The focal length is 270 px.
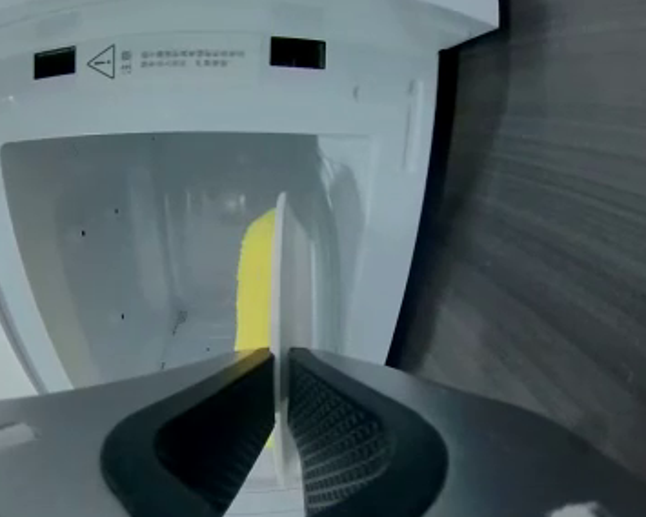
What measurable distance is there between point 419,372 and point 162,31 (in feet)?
0.688

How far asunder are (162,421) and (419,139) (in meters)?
0.140

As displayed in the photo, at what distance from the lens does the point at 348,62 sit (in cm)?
9.4

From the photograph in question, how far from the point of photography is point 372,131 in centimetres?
11.2

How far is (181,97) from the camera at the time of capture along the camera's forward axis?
88 mm

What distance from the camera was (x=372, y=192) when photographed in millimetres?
126

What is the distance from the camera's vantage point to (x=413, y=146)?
0.392ft

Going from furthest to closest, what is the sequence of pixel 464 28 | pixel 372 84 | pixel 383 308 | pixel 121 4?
pixel 383 308, pixel 372 84, pixel 464 28, pixel 121 4

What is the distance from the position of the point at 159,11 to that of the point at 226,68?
0.033 metres

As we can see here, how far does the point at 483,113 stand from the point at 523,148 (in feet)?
0.086

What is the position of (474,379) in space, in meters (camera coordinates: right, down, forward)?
(0.068, 0.056, 0.116)

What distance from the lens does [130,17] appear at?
0.060m

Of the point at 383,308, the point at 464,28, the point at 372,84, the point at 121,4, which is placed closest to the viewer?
the point at 121,4

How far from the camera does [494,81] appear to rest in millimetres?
91

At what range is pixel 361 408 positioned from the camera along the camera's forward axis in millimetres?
75

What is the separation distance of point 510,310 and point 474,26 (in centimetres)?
10.8

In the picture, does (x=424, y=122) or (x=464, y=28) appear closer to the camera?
(x=464, y=28)

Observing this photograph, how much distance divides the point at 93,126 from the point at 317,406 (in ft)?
0.465

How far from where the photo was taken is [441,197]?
0.440ft

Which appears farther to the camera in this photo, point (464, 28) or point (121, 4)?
point (464, 28)

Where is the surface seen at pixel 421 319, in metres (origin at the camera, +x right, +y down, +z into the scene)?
(0.056, 0.035, 0.157)

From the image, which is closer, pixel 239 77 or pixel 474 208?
pixel 239 77

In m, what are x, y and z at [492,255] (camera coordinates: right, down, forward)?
(0.070, 0.000, 0.107)
